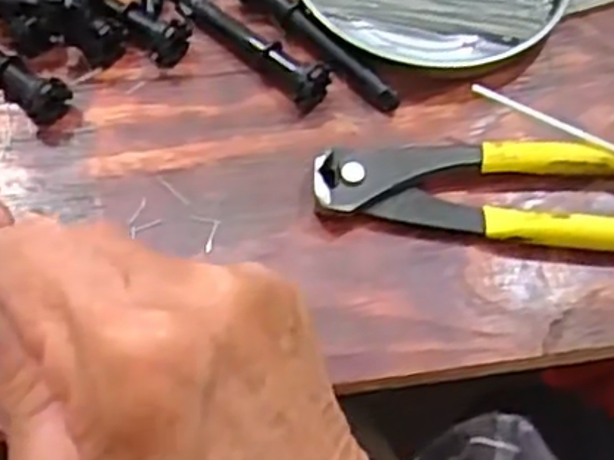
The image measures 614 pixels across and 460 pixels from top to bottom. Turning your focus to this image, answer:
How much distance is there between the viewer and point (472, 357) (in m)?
0.353

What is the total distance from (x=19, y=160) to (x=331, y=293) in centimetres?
14.7

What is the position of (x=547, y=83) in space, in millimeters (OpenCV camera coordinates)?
(112, -68, 415)

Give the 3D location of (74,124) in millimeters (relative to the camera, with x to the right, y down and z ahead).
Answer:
(-103, -47, 391)

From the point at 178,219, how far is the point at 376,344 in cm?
9.7

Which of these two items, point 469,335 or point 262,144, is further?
point 262,144

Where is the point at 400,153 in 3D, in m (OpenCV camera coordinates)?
(0.039, -0.032, 0.376)

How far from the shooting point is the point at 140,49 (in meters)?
0.410

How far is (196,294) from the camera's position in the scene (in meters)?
0.183

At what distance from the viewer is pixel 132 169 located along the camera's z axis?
38.4 centimetres

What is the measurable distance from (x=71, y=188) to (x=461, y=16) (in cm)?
19.8

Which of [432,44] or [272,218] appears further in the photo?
[432,44]

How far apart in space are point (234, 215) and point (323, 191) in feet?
0.131

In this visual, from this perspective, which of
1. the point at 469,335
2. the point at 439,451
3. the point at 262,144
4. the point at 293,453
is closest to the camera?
the point at 293,453

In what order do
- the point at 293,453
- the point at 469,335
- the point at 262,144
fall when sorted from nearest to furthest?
the point at 293,453 < the point at 469,335 < the point at 262,144

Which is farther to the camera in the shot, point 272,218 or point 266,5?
point 266,5

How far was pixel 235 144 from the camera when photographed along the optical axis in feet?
1.292

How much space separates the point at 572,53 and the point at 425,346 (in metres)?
0.168

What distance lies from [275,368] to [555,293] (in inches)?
8.16

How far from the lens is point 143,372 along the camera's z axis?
0.167 metres

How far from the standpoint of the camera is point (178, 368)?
17.0 centimetres

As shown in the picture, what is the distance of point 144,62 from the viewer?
0.408m

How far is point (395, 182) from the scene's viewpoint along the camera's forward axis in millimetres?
371
